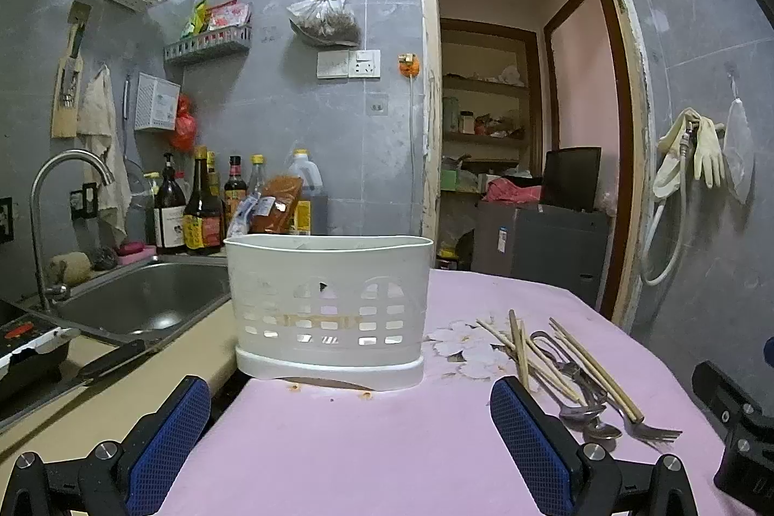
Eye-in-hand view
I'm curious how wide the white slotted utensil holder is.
~17.4 centimeters.

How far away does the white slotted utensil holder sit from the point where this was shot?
~26.9 centimeters.

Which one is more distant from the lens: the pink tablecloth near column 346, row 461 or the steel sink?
The steel sink.

